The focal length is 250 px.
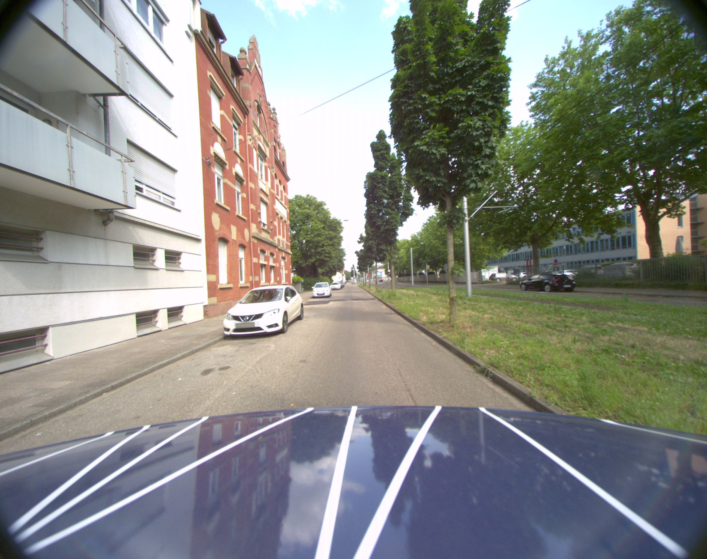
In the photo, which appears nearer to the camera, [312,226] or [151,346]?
[151,346]

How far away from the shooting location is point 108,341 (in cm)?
653

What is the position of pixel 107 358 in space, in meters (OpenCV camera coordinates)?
(-5.90, 1.81, 5.92)

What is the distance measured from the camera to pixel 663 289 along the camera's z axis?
15.5 metres

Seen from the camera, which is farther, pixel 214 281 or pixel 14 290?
pixel 214 281

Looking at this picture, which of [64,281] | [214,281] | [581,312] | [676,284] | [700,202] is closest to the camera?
[64,281]

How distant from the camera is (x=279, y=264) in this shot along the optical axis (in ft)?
73.6

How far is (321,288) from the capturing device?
2383cm

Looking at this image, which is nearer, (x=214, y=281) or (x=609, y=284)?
(x=214, y=281)

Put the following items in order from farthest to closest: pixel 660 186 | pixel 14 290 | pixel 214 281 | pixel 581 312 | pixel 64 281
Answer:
1. pixel 660 186
2. pixel 214 281
3. pixel 581 312
4. pixel 64 281
5. pixel 14 290

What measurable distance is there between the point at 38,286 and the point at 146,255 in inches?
121

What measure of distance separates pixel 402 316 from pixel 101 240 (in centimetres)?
979

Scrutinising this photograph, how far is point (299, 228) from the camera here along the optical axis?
4140 centimetres

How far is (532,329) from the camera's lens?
6.61 meters

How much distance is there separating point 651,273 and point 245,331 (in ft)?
83.9

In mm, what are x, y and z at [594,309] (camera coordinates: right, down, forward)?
(9284, 1072, 9633)

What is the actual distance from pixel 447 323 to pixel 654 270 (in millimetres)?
19984

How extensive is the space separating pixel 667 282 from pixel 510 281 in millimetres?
15245

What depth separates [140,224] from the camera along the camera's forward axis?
7.72 meters

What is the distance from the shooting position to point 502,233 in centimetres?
2952

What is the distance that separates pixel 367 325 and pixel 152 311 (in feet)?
23.4

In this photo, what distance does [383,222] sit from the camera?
1810cm

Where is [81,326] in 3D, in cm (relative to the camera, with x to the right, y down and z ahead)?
(-653, 104, 594)
